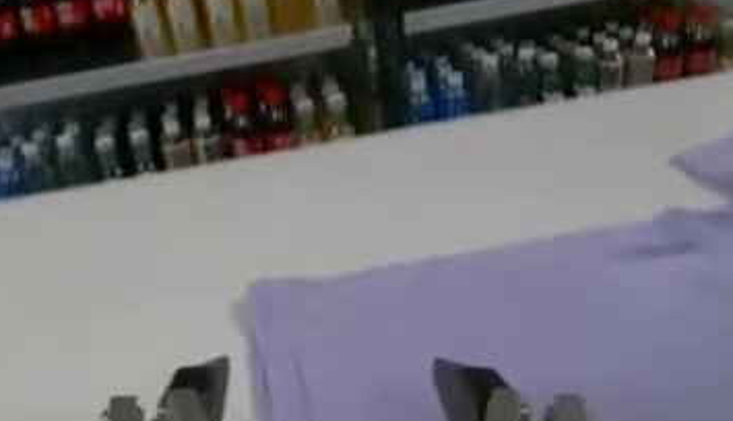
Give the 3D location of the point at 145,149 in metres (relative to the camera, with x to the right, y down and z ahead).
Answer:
(-0.462, -0.127, 1.375)

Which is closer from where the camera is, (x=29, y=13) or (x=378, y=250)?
(x=378, y=250)

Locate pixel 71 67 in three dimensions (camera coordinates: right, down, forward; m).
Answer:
(-0.574, -0.279, 1.260)

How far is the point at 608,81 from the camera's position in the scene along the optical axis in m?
1.570

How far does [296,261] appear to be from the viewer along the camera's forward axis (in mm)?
471

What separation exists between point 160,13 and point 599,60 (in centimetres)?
94.9

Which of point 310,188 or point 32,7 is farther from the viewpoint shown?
point 32,7

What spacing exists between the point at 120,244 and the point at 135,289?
0.231 feet

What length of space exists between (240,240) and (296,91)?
104.2 cm

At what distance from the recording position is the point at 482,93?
4.954ft

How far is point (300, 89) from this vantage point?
150.9 cm

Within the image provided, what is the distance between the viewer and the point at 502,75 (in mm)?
1523

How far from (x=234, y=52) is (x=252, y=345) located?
102.7cm

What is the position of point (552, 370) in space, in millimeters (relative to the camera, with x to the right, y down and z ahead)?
(95, 83, 363)

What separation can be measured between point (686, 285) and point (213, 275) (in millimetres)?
295

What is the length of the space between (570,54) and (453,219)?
117.6cm

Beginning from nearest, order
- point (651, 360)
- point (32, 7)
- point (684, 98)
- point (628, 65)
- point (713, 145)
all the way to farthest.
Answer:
point (651, 360) < point (713, 145) < point (684, 98) < point (32, 7) < point (628, 65)

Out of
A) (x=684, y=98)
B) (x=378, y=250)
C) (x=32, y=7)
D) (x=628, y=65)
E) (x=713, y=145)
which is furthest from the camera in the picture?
(x=628, y=65)

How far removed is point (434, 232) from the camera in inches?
19.29

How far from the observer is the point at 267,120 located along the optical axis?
1.414 meters

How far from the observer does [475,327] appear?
39.6cm

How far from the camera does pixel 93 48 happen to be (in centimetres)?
128.8

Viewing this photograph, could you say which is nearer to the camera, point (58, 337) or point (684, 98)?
point (58, 337)
